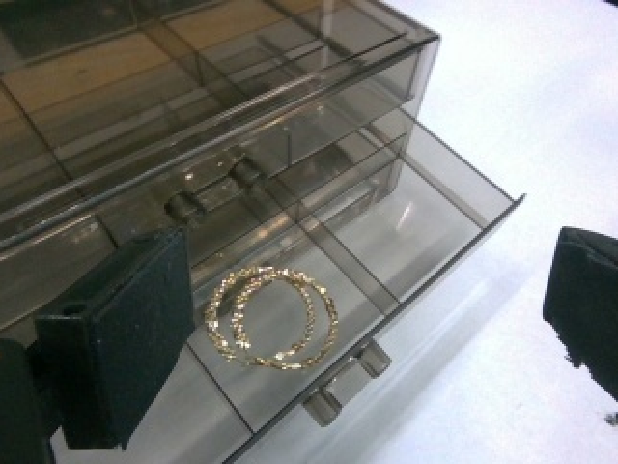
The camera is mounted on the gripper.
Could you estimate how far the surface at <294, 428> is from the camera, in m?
~0.18 meters.

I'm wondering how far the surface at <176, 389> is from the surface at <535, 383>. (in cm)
~17 centimeters.

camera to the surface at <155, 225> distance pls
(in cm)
~14 centimeters.

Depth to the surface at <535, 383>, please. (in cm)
~20 centimeters.

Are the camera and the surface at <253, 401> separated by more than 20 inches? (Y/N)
N.

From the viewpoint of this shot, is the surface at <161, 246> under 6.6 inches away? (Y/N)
Y.

